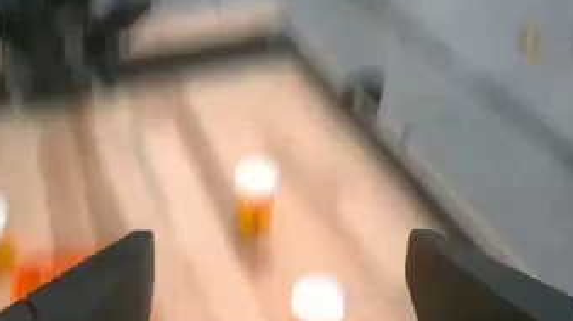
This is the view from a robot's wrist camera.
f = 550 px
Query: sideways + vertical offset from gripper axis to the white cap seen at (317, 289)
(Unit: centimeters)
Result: right: 6.3cm and down: 21.1cm
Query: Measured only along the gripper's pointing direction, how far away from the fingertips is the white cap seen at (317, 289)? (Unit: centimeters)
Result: 29.7cm
